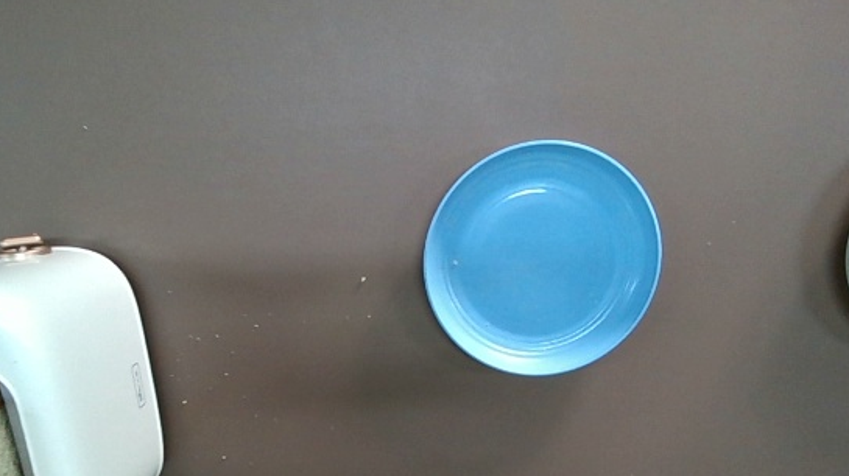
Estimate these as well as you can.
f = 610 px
Question: On the image's horizontal axis, does the blue plate near [542, 257] fall left or right of the toaster?
(A) right (B) left
Answer: A

Question: As the frame is displayed, does the toaster sit down or up from the blue plate near [542, 257]?
(A) up (B) down
Answer: B

Question: So the gripper opens to 8 cm. Is the blue plate near [542, 257] narrow enough for it?
(A) Yes (B) No
Answer: B

